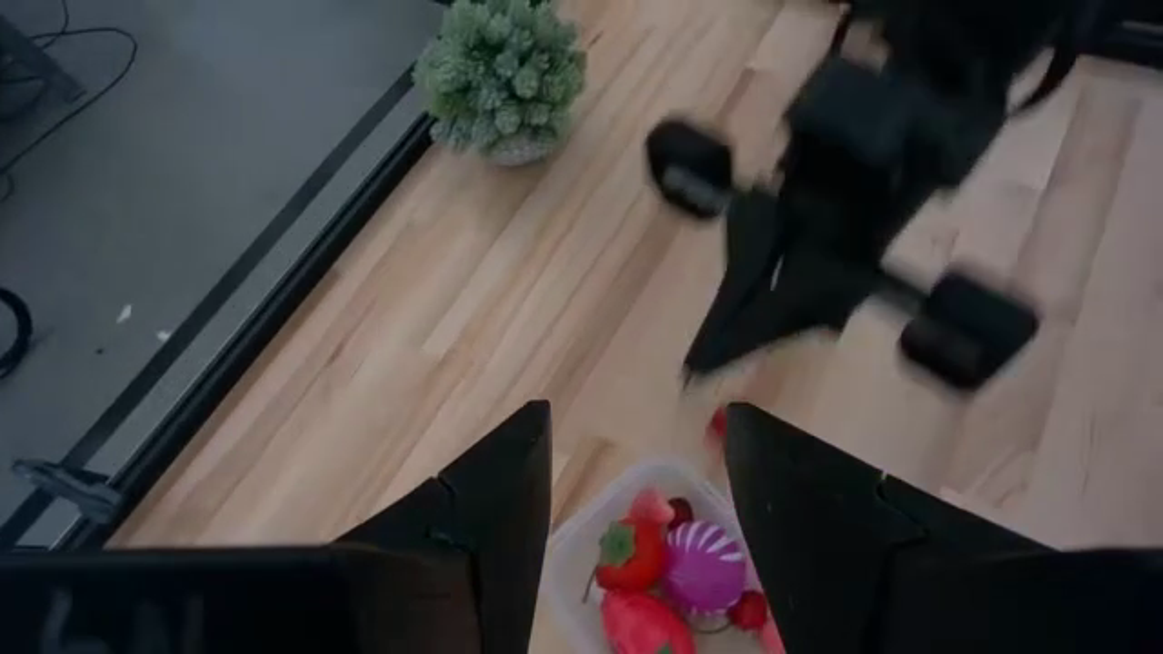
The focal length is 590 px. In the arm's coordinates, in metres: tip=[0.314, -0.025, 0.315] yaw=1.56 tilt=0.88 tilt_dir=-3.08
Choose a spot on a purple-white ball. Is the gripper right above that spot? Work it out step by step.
Purple-white ball: at (704, 580)
Going straight down, the gripper lands at: (645, 598)
Error right in the picture: about 0.035 m
Error up in the picture: about 0.008 m
Picture right, in the arm's axes = (cos(yaw), sin(yaw)) = (cos(1.56), sin(1.56)) = (0.011, 1.000)
Picture up, in the arm's axes = (-sin(yaw), cos(yaw)) = (-1.000, 0.011)
Move = error right * picture right + error up * picture up = 0.035 * (0.011, 1.000) + 0.008 * (-1.000, 0.011) = (-0.008, 0.035) m
New position = tip + move = (0.314, -0.025) + (-0.008, 0.035) = (0.306, 0.010) m
Length of the move = sqrt((-0.008)^2 + 0.035^2) = 0.036 m
Lined up (within 0.02 m)? 0.036 >= 0.02, so no
